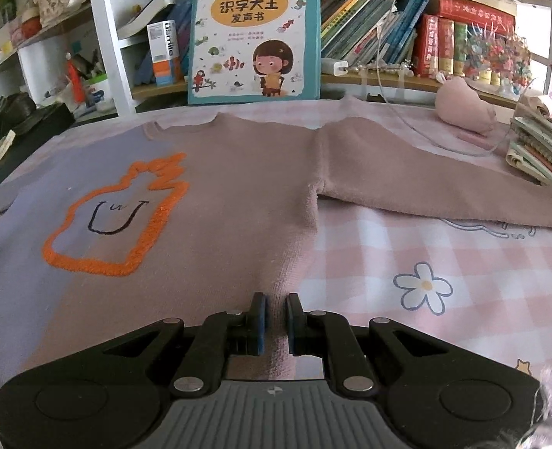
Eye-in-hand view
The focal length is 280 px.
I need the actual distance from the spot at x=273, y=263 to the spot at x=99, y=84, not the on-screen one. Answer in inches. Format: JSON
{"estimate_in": 27.0}
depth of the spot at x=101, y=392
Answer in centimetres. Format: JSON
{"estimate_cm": 4.6}
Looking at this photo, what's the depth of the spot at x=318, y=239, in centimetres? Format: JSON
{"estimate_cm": 21.3}
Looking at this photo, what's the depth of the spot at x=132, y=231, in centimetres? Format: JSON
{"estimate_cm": 22.5}
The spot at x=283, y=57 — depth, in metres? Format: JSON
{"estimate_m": 0.441}
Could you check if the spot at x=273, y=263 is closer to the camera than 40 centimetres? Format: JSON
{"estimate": true}
